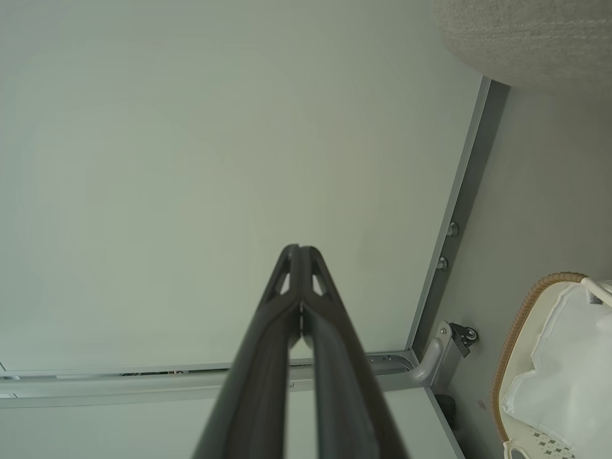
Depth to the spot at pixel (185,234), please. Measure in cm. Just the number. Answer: 67.1
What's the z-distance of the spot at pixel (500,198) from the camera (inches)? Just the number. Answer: 26.3
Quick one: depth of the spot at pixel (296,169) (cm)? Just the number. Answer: 63.9
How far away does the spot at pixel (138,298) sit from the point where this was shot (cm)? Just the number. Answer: 73.7
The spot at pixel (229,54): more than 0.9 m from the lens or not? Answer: no
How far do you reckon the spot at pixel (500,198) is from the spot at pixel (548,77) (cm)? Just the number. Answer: 50.6
